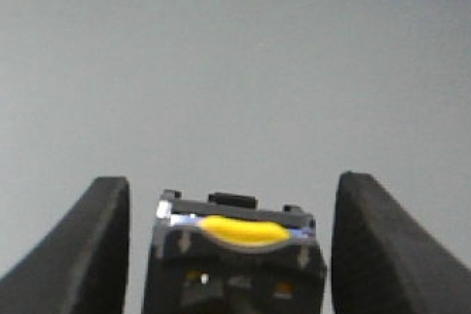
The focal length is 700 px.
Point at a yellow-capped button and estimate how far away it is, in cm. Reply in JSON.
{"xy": [253, 234], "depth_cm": 11.8}
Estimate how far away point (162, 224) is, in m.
0.117
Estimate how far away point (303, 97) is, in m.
2.042
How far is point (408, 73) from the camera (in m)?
2.171
